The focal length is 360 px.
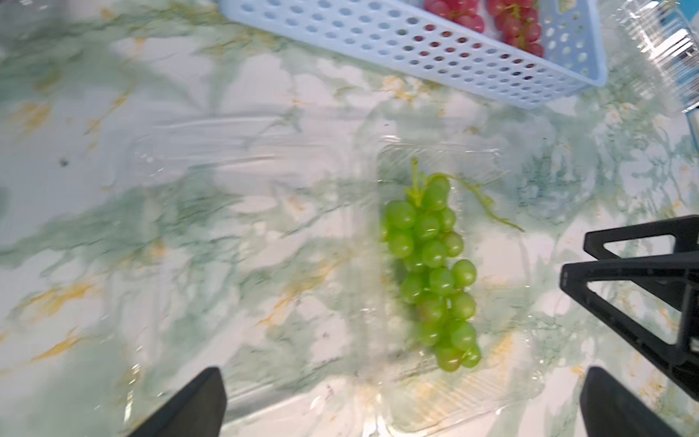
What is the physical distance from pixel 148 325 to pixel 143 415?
43 millimetres

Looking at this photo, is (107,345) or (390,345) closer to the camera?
(107,345)

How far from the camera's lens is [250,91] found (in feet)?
0.867

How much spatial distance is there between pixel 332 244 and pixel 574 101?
357mm

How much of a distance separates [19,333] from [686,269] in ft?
1.067

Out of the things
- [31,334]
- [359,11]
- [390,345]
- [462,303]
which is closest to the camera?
[31,334]

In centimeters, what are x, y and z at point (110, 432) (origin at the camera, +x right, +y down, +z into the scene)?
(-12.0, 10.1, 21.6)

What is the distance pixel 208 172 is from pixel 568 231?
1.164ft

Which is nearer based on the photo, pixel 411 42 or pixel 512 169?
pixel 411 42

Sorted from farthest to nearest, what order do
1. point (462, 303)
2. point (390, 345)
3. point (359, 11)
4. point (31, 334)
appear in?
point (390, 345)
point (462, 303)
point (359, 11)
point (31, 334)

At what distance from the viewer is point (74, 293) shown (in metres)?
0.217

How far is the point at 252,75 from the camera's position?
0.267 meters

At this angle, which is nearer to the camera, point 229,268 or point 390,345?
point 229,268

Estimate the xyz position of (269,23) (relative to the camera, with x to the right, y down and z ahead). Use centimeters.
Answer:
(-5.6, -13.1, 25.8)

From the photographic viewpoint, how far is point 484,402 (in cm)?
30.5

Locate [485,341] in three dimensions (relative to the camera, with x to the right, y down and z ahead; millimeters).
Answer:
(119, 98, 313)

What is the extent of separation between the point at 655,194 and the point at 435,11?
0.404 metres

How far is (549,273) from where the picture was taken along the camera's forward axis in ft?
1.160

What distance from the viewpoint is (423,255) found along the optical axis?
0.863 feet

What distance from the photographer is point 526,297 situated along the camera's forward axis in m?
0.337

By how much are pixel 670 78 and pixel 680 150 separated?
0.124m

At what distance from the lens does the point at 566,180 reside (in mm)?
385

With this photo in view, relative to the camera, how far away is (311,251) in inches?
10.53
